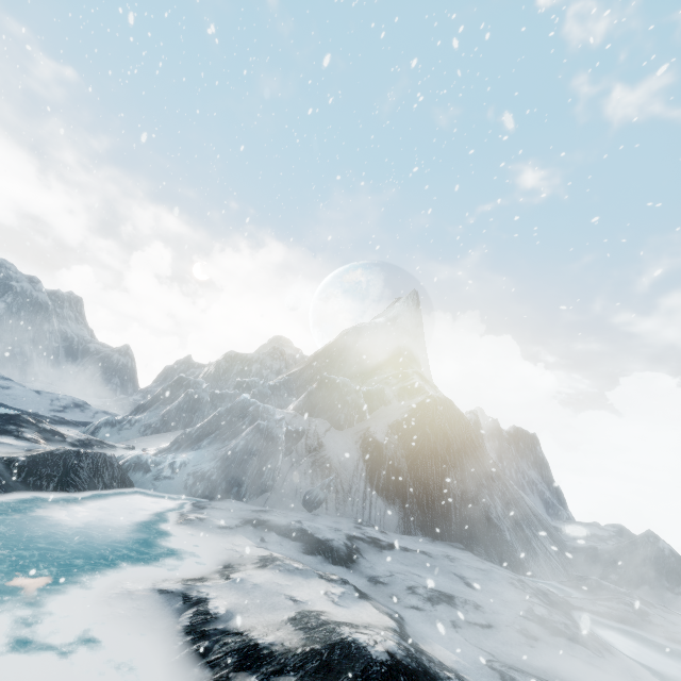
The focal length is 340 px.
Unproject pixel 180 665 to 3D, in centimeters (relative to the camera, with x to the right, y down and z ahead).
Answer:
(-241, 489, 512)

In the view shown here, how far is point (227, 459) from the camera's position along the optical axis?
1920 cm

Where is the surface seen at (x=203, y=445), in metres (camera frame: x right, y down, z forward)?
(-8.21, 6.29, 20.44)

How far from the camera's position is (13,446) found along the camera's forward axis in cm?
1538

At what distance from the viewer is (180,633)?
5770 millimetres

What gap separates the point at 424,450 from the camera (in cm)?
2445

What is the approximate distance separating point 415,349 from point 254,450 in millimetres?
31920

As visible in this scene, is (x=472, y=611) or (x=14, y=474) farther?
(x=14, y=474)

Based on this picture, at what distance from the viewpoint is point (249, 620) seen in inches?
246

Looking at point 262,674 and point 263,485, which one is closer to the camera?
point 262,674

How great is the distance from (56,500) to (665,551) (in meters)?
35.4

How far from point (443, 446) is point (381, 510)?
7.42 meters

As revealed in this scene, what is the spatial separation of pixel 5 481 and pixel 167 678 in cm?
1020

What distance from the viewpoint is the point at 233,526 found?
12781 mm

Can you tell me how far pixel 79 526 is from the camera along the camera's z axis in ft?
33.7

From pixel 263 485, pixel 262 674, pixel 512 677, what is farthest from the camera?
pixel 263 485

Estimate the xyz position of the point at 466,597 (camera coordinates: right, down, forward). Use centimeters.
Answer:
(416, 848, 1123)

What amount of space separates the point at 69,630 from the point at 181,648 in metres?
1.78

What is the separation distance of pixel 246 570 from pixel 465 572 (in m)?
10.2

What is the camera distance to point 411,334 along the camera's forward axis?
49.8m

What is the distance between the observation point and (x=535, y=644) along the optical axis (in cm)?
933

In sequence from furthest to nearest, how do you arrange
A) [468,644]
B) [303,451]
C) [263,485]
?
[303,451] > [263,485] > [468,644]

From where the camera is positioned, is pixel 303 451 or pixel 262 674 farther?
pixel 303 451
